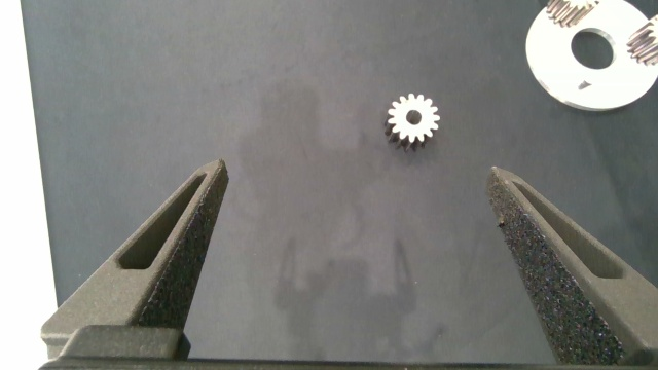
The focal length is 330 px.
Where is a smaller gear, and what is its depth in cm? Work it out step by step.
Position in the image: (414, 117)
Opposite edges: (396, 142), (427, 98)
Apparent size = sqrt((427 - 396)**2 + (142 - 98)**2) = 54 px
True size ~ 5.3 cm
Depth = focal length * true size / apparent size = 330 * 5.3 / 54 = 32.4 cm
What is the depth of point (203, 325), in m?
0.33
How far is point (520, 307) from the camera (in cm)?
32.3
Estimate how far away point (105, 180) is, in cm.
35.2
